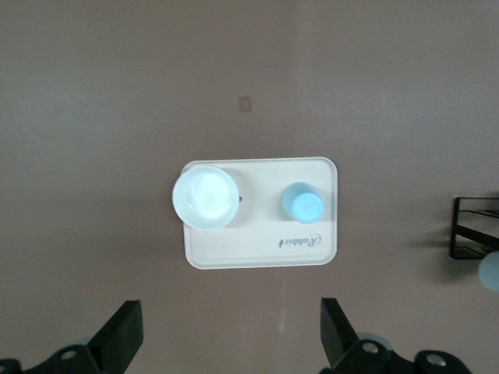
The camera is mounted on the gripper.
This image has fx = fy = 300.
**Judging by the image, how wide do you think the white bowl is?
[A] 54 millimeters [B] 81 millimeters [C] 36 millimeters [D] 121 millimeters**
D

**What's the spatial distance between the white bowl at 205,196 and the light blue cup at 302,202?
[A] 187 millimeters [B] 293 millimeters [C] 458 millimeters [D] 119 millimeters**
A

